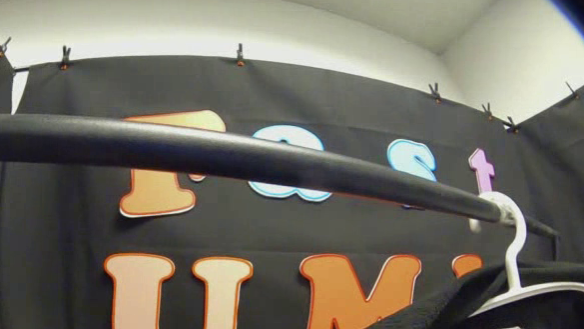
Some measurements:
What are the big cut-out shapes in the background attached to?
A black fabric backdrop
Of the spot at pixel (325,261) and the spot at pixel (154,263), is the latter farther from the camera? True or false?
False
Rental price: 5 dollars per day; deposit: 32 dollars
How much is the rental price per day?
The rental price is 5 dollars per day.
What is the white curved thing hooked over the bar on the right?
A clothes hanger
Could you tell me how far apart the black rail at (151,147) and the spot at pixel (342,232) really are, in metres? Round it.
Approx. 0.70 m
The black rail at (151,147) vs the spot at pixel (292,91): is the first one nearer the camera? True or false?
True
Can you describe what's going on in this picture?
A dark bar crosses the view, with a white hanger holding a dark garment on its right side. Behind it, colourful cut-out letters in orange, blue and purple are fixed to a black sheet held up by small clips. Pale walls and a ceiling show above the sheet.
